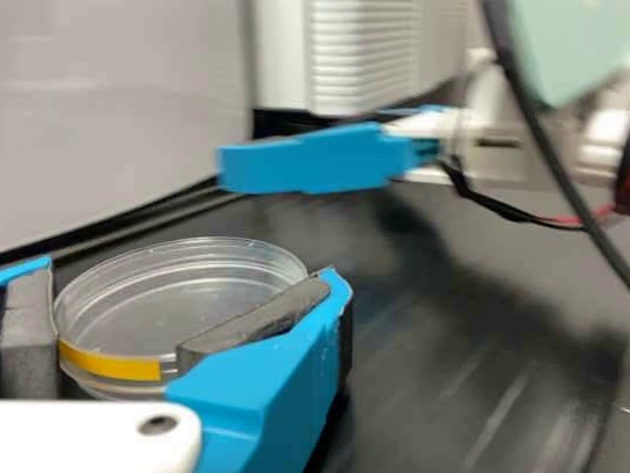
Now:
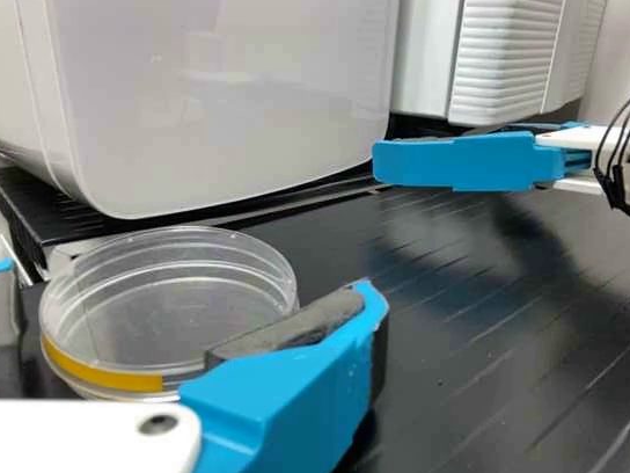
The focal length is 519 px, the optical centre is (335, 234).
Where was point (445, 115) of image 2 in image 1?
[308, 107]
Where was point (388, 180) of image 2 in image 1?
[238, 188]
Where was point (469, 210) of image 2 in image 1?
[337, 209]
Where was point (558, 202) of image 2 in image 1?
[429, 188]
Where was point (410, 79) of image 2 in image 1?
[268, 73]
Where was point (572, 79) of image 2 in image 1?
[441, 57]
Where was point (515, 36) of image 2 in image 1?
[368, 19]
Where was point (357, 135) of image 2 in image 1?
[213, 139]
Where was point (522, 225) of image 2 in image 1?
[390, 220]
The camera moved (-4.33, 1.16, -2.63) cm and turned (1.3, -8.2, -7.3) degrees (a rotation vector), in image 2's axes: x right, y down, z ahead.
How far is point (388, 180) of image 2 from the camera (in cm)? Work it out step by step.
In image 1: (238, 188)
Lens distortion: small
Corrected for the turn = (238, 188) rotated by (-1.3, 8.2, 7.3) degrees = (319, 193)
Disparity in x = 319 - 388 = -69 px
Pixels from centre = 319 - 335 = -16 px
Depth = (focal length * move right - pixels from centre * move ahead) / disparity = (519 * (-4.33) - (-16) * (-2.63)) / (-69) = (-2247.27 - 42.08) / (-69) = -2289.35 / (-69) = 33.2 cm
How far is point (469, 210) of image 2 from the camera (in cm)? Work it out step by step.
In image 1: (337, 209)
Lens distortion: small
Corrected for the turn = (337, 209) rotated by (-1.3, 8.2, 7.3) degrees = (414, 226)
Disparity in x = 414 - 469 = -55 px
Pixels from centre = 414 - 335 = 79 px
Depth = (focal length * move right - pixels from centre * move ahead) / disparity = (519 * (-4.33) - 79 * (-2.63)) / (-55) = (-2247.27 - (-207.77)) / (-55) = -2039.5 / (-55) = 37.1 cm
